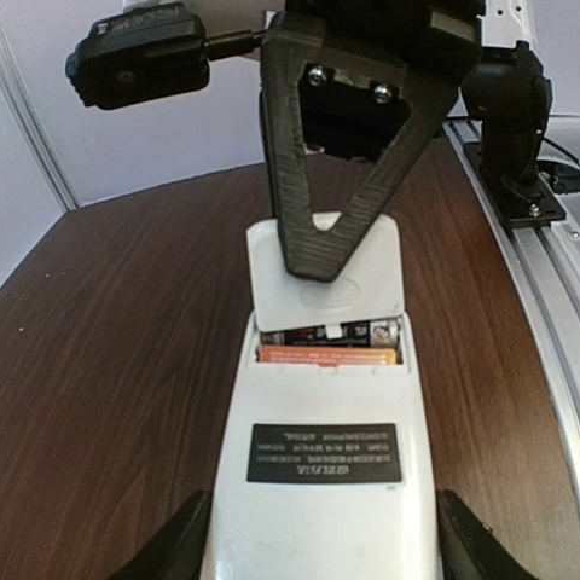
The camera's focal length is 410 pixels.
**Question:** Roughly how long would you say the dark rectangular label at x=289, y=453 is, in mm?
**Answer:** Taking its longest dimension, the dark rectangular label at x=289, y=453 measures about 36 mm.

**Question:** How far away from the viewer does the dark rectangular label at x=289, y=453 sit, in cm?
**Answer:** Measured from the camera, the dark rectangular label at x=289, y=453 is 9.5 cm away.

